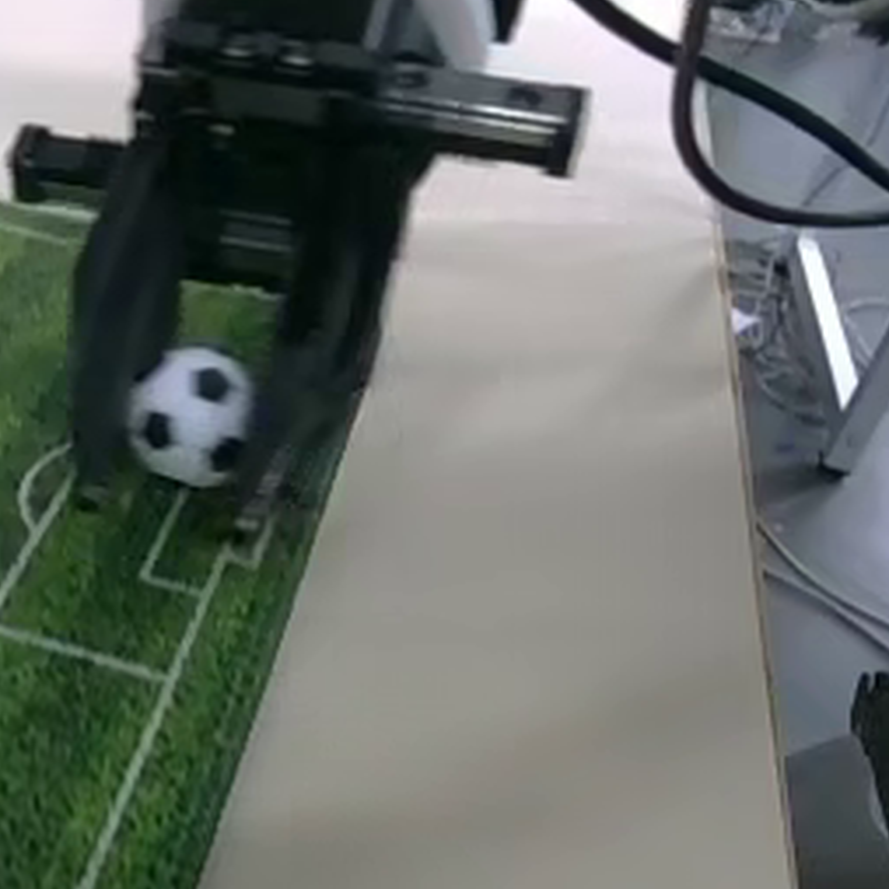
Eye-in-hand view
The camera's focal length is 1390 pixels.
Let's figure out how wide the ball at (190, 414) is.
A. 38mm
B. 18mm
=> B.
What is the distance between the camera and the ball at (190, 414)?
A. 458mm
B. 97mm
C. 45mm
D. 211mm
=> D.
